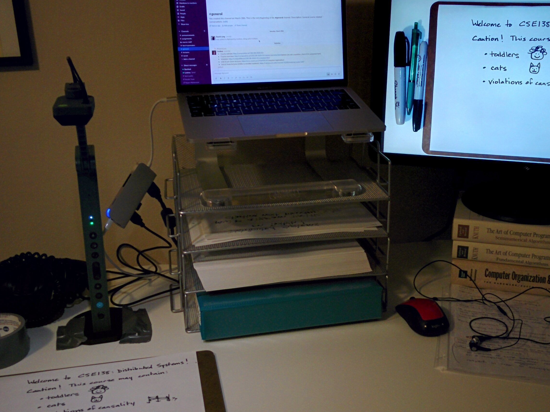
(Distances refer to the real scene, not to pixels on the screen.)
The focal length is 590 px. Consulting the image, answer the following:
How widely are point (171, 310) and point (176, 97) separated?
1.27 ft

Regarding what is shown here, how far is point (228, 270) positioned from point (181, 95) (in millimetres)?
317

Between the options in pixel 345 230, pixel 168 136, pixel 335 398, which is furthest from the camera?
pixel 168 136

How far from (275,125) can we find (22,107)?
515mm

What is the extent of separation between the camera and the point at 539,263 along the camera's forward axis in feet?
3.38

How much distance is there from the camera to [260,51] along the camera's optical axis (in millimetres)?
1034

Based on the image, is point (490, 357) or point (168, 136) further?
point (168, 136)

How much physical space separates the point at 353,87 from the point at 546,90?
387 millimetres

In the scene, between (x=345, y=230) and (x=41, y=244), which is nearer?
(x=345, y=230)

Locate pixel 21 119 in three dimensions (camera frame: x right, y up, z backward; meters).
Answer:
(-0.47, 0.16, -1.12)

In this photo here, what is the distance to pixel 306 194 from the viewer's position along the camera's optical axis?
3.24ft

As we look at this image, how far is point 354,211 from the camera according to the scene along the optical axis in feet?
3.33

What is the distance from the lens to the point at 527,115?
1.03m

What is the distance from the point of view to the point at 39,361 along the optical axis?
0.92 m

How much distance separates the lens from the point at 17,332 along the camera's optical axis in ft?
2.99

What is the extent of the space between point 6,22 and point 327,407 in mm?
833

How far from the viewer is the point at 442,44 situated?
1034mm

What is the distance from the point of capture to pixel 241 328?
0.94 metres

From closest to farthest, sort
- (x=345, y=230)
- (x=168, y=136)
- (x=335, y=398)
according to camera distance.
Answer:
(x=335, y=398) < (x=345, y=230) < (x=168, y=136)

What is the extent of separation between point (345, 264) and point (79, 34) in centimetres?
64

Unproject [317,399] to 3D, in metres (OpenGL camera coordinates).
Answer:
(0.06, -0.27, -0.81)

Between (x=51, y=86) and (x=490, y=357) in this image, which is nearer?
(x=490, y=357)

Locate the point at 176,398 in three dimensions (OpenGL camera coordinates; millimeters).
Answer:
(-133, -264, -819)
